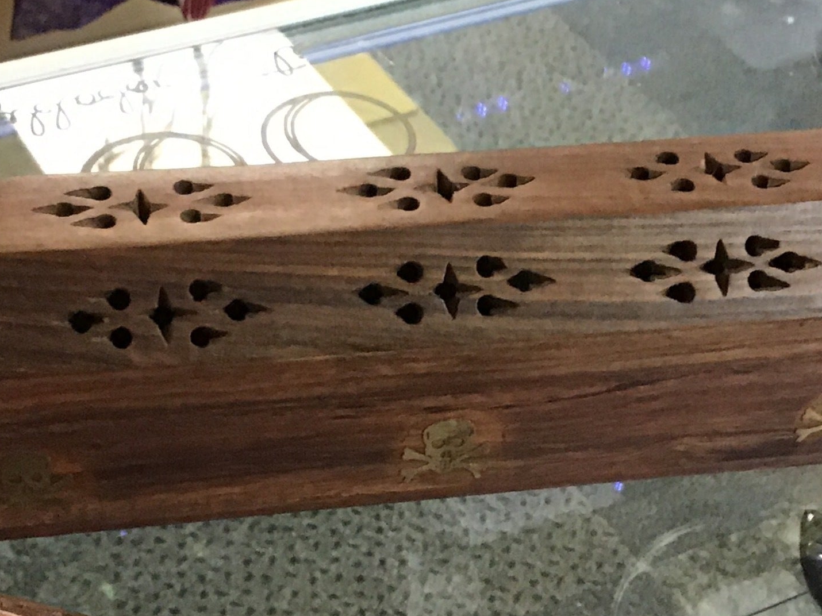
Does the brass skull and crossbones inlay at <25, 482> fall at a range of less than 0.7 meters from the camera?

Yes.

So which is further, the handwritten note at <188, 111> or the spot at pixel <26, 449>?

The handwritten note at <188, 111>.

depth from camera for the spot at pixel <28, 492>
A rough figure will do.

0.37 meters.

Please verify whether the lens is less than 0.1 meters from the spot at pixel <190, 228>.

No.

At what distance from the camera does the spot at pixel <42, 576> appear? A rough figure will do.

0.42 meters.

Please determine how far apart the handwritten note at <188, 111> and the brass skull and crossbones inlay at <25, 482> are. A rough figure will do.

0.16 meters.

